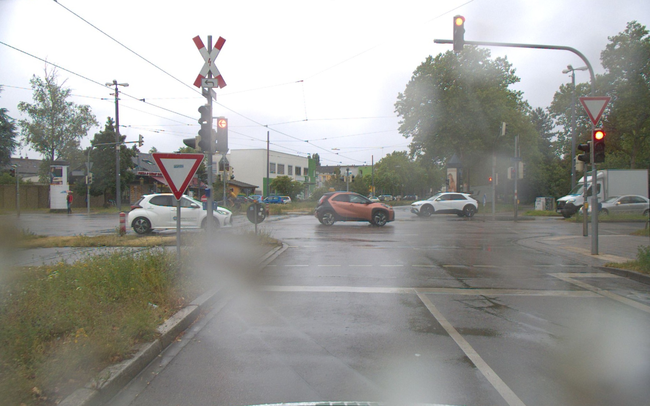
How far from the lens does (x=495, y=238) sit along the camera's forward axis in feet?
63.7

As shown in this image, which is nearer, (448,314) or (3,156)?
(448,314)

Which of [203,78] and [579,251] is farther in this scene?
[579,251]

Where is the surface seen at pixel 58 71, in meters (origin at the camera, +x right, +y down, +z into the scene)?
(-3.95, -1.78, 7.94)

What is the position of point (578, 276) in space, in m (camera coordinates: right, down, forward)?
(4.88, 1.43, 10.74)

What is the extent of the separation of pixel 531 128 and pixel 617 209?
26.4m

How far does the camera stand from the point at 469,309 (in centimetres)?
746

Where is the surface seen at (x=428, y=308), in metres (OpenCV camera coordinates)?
(1.35, 1.42, 7.51)

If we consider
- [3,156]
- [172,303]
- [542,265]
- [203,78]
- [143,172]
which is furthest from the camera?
[3,156]

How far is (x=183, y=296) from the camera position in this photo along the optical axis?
24.3 feet

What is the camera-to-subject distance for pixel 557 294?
8.70m

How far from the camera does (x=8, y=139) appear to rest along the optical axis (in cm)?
7474

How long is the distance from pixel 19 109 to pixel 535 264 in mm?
53851

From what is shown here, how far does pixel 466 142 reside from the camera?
58623 mm

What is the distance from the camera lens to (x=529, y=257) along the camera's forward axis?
45.4 ft

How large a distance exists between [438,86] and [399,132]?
6207 mm

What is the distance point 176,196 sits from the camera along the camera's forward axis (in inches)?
346

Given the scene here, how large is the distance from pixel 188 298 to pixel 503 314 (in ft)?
13.8

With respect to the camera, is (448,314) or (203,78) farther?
(203,78)

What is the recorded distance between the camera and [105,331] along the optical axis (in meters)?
4.73

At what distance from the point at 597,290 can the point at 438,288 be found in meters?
2.63

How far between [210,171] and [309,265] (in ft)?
11.9

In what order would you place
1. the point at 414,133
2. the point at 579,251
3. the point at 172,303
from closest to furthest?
the point at 172,303 < the point at 579,251 < the point at 414,133
